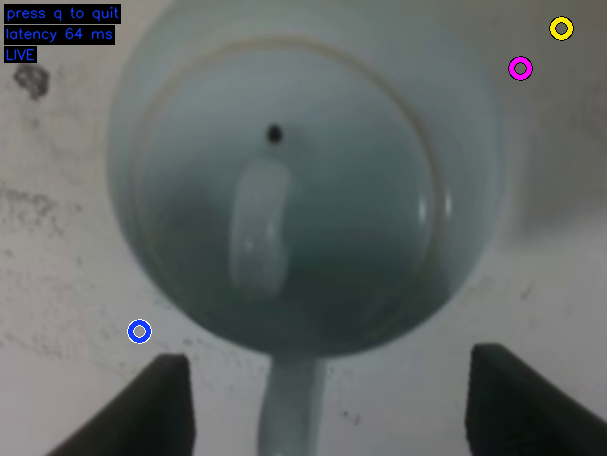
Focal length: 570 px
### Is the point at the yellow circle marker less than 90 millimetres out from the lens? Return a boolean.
false

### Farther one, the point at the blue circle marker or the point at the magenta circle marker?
Probably the point at the blue circle marker.

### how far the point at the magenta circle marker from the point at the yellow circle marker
Somewhere around 12 millimetres.

